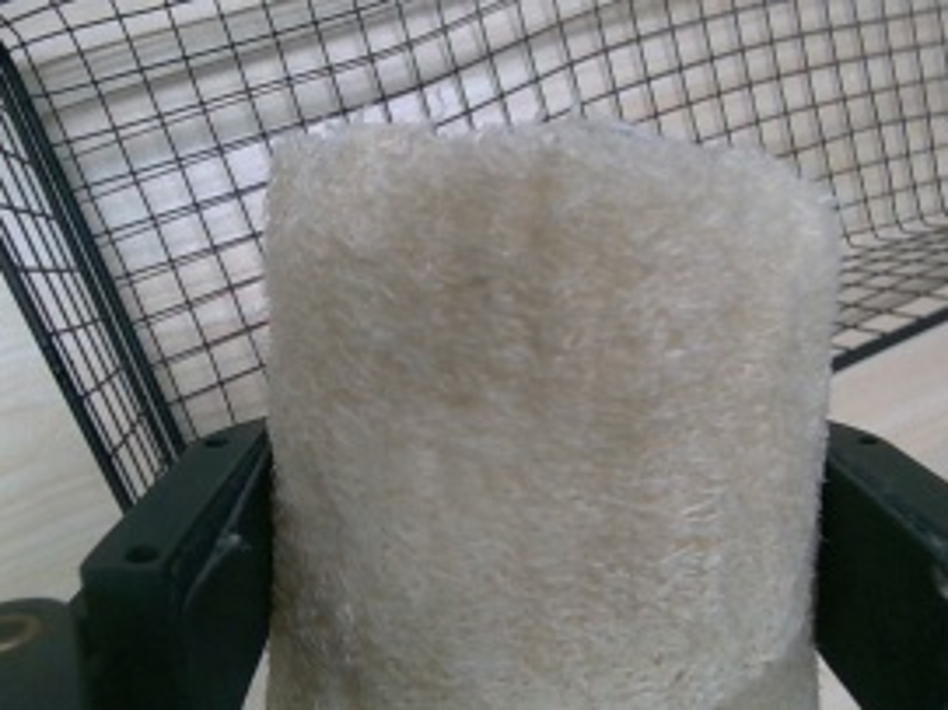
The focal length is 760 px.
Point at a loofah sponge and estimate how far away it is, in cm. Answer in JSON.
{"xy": [554, 285], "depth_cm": 6.9}
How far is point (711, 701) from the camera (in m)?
0.07
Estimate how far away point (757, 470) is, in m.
0.07
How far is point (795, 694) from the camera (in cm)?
8.1
